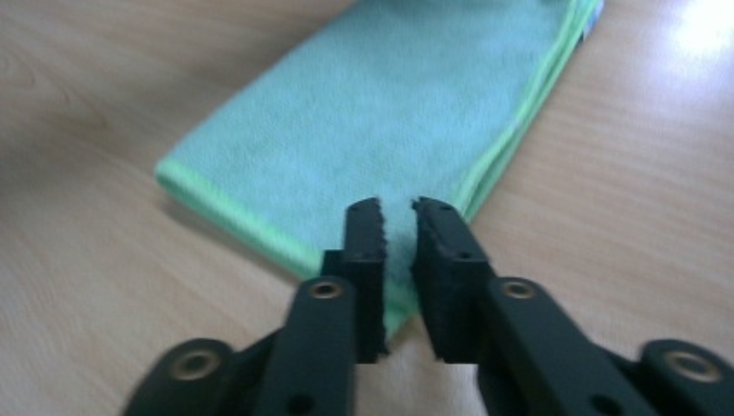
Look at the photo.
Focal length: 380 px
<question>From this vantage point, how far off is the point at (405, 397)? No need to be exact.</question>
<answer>It's 11 centimetres away.</answer>
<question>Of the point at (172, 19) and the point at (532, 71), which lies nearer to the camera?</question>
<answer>The point at (532, 71) sits closer.</answer>
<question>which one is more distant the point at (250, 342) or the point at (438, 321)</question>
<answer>The point at (250, 342) is further.</answer>
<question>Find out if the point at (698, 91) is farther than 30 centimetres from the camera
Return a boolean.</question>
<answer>False</answer>
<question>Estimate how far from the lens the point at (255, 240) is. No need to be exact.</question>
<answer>It's about 13 centimetres away.</answer>
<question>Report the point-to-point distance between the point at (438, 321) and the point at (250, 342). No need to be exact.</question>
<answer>Around 6 centimetres, point to point.</answer>
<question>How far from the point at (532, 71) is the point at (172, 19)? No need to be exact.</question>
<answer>My estimate is 24 centimetres.</answer>
